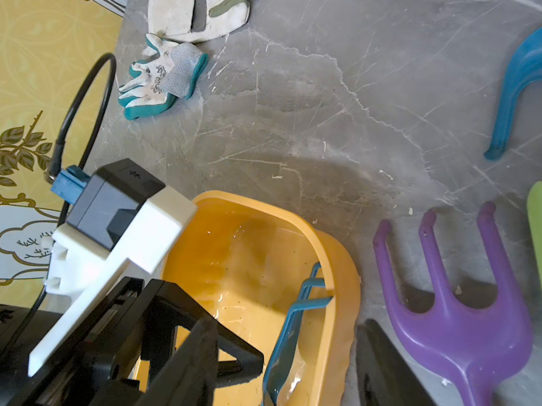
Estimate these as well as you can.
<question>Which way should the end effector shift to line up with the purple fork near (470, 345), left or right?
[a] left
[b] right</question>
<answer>[b]</answer>
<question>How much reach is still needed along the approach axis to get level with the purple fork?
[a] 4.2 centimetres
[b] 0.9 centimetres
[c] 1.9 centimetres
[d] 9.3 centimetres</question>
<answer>[a]</answer>
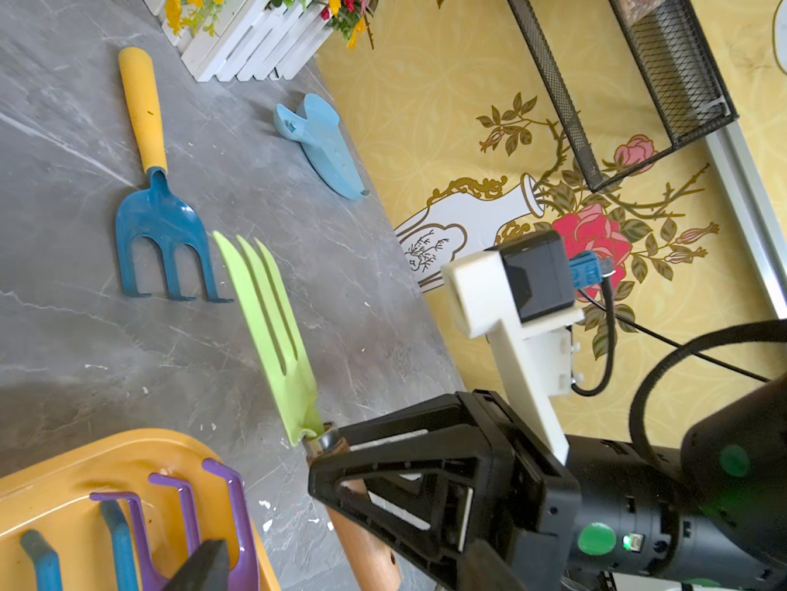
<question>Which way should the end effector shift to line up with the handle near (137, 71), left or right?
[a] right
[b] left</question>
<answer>[b]</answer>
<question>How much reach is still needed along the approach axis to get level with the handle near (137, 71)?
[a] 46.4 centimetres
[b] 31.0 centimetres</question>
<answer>[b]</answer>
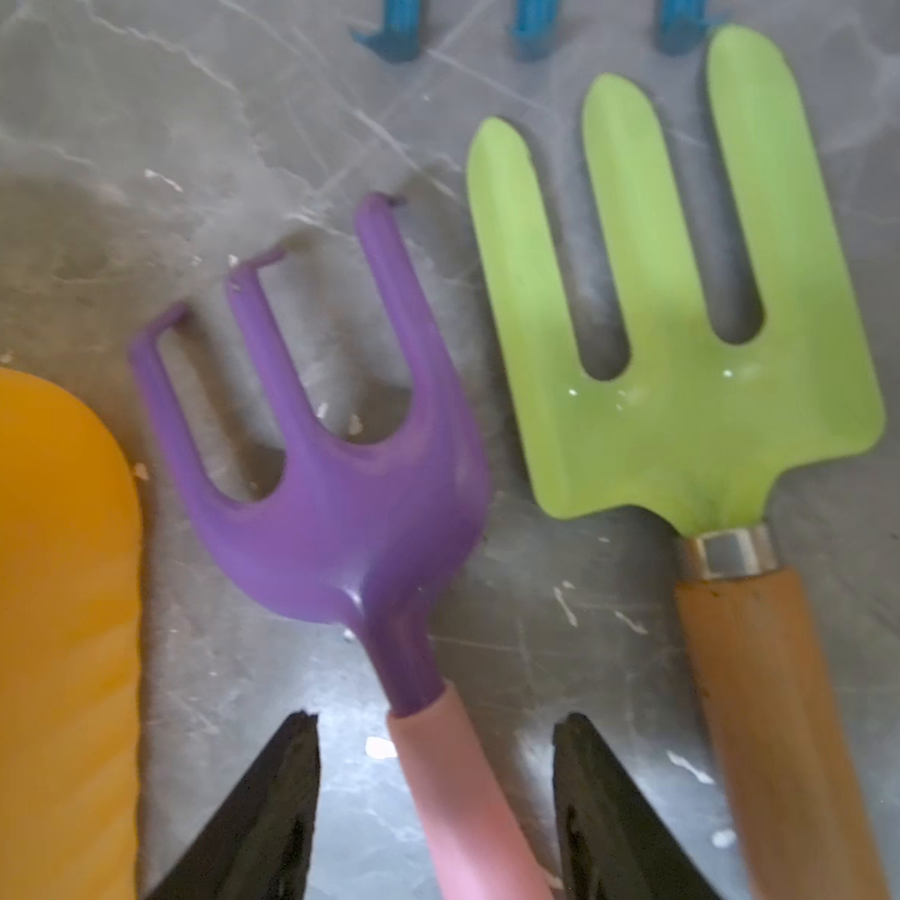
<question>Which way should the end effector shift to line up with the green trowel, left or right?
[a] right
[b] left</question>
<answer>[a]</answer>
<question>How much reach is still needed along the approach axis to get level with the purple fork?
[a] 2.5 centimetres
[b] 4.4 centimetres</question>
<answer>[a]</answer>
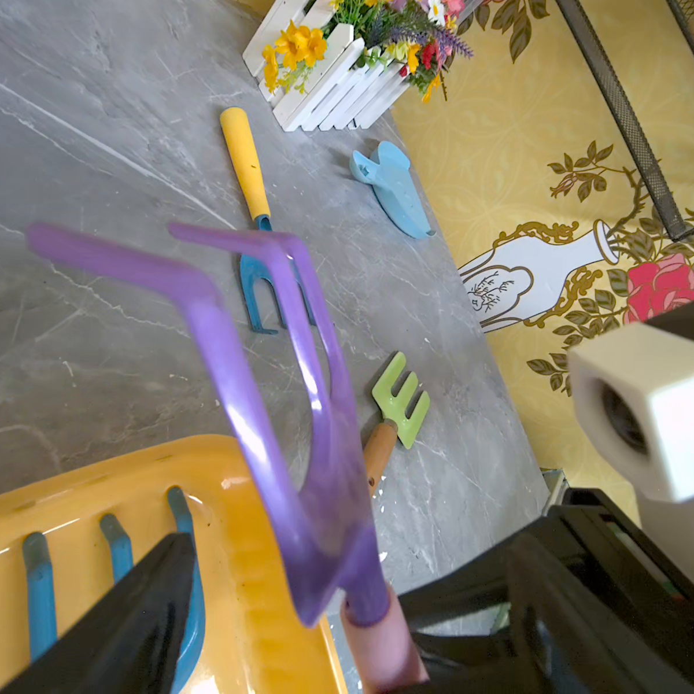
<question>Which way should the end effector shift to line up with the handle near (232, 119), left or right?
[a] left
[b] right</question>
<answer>[a]</answer>
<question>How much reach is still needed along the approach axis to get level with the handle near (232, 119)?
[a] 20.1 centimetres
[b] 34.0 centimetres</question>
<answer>[b]</answer>
